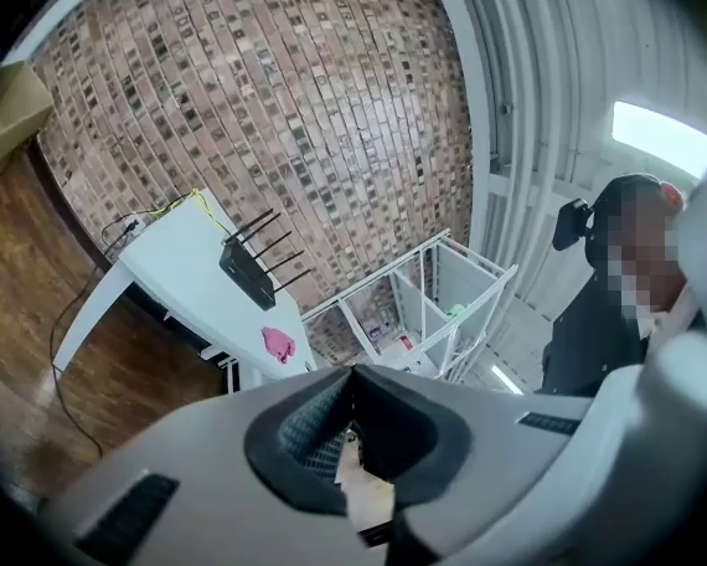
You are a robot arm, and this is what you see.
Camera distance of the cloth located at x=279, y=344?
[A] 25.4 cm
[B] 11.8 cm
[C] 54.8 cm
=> C
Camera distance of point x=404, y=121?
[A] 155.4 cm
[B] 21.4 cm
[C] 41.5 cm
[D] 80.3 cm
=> D
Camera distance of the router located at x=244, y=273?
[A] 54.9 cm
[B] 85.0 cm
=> A
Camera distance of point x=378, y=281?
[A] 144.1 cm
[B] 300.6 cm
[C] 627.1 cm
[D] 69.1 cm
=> A
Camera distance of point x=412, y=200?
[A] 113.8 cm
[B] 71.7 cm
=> A
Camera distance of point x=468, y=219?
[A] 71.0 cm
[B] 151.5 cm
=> B
